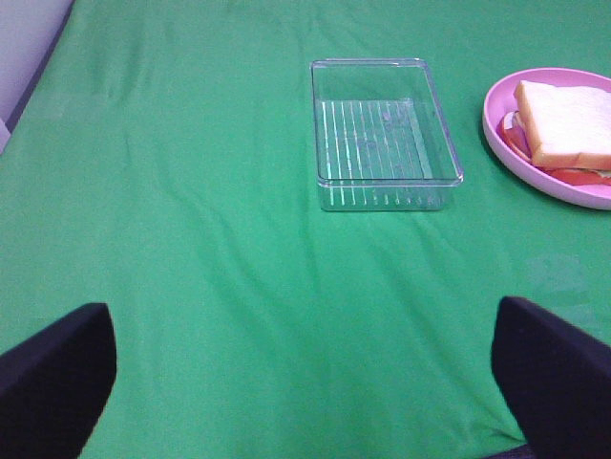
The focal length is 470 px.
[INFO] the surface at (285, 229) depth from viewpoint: 443 mm
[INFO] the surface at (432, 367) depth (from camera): 363 mm
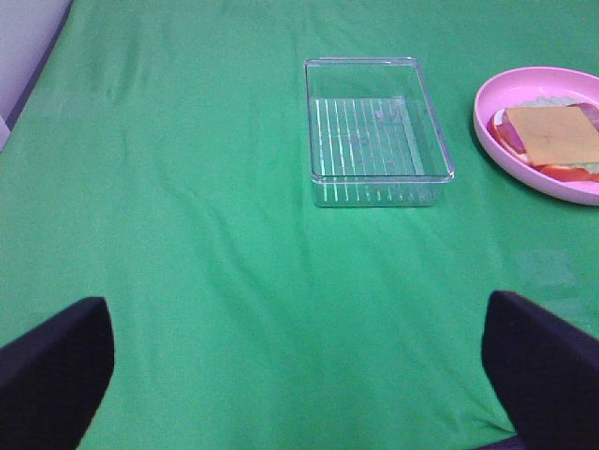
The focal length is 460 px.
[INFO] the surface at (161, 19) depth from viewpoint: 672 mm
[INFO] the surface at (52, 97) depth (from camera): 553 mm
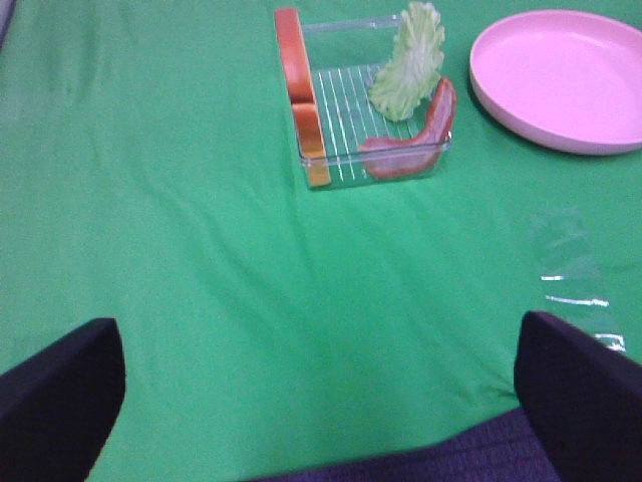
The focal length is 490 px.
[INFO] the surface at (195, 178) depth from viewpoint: 466 mm
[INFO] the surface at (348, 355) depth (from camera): 365 mm
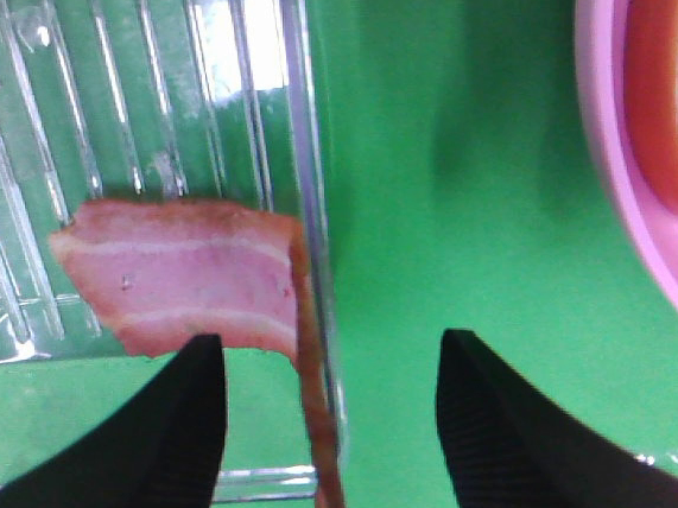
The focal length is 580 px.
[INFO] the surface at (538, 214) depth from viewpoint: 159 mm
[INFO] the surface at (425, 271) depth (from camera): 167 mm
